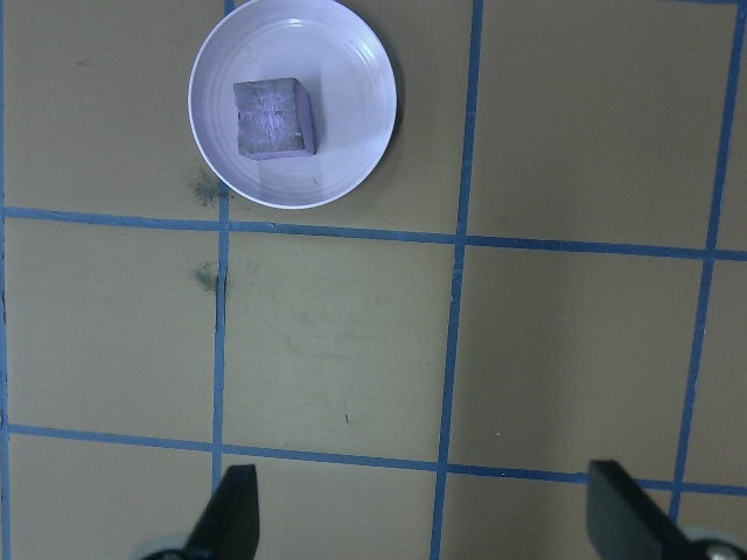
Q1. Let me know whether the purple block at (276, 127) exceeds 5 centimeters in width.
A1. yes

